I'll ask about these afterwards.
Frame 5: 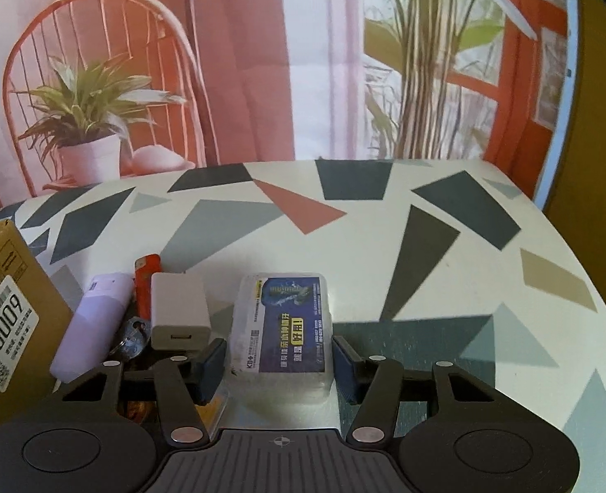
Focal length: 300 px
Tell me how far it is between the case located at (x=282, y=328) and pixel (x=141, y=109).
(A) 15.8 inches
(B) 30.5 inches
A

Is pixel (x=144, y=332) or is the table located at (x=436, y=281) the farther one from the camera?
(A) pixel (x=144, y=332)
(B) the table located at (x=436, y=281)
B

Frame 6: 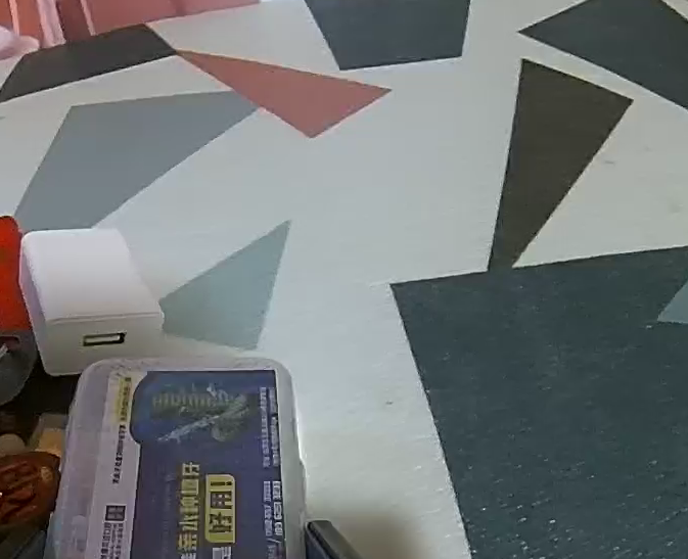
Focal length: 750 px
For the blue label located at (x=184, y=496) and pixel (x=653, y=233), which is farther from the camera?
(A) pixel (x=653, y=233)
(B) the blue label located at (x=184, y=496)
A

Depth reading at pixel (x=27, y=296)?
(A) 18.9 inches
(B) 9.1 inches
B

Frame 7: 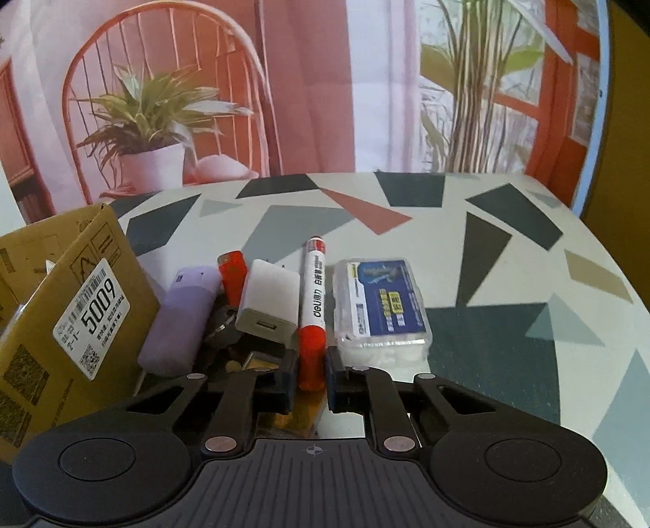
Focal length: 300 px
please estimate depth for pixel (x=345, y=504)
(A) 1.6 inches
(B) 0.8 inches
A

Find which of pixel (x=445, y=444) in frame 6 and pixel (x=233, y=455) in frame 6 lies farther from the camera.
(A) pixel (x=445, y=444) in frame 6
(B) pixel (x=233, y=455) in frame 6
A

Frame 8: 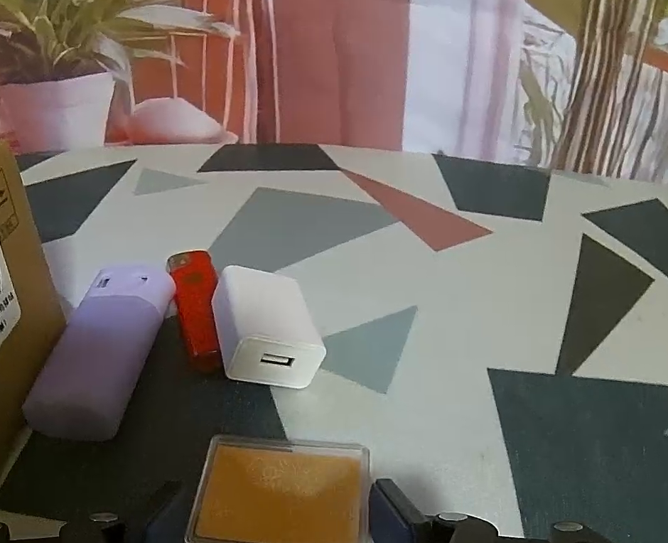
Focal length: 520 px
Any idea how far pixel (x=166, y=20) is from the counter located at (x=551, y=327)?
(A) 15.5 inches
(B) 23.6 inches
A

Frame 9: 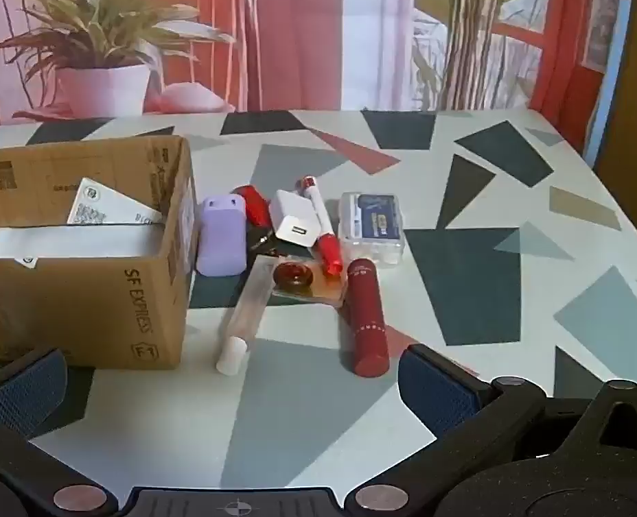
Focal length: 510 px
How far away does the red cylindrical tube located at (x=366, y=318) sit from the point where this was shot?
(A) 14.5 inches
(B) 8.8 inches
A

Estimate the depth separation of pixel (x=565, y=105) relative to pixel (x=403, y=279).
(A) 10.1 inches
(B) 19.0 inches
A

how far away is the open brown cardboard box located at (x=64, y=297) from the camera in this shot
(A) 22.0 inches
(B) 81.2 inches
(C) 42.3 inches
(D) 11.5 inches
D

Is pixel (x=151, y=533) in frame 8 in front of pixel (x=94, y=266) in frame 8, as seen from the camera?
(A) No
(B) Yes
B

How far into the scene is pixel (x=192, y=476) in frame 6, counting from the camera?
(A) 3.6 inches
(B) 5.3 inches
B

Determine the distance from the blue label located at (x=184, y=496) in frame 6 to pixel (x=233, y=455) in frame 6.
0.5 inches

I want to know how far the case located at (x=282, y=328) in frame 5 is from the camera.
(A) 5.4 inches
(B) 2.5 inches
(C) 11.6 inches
A

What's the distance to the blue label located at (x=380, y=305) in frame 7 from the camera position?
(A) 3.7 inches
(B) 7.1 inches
B

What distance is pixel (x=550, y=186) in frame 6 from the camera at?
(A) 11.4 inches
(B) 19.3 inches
A

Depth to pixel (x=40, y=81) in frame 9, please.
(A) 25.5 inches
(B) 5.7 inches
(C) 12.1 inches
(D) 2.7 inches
A

